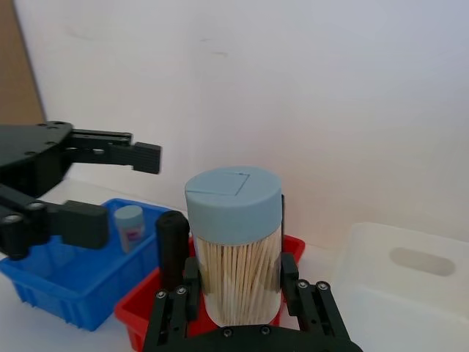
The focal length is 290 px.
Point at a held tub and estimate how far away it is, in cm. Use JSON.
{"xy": [234, 249], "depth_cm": 12.5}
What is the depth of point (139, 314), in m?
0.363
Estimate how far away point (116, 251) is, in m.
0.551
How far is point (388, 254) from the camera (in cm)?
41.3
